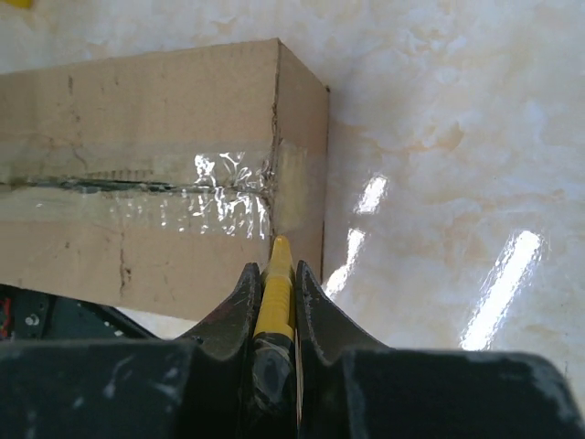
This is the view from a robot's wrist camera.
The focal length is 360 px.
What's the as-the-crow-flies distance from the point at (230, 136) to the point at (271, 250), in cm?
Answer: 6.9
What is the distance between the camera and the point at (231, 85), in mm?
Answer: 202
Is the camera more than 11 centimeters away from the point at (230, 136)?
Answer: Yes.
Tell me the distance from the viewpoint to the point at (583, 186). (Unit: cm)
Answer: 23.1
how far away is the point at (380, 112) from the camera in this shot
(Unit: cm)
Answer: 27.3
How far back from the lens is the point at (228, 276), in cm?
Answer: 21.0
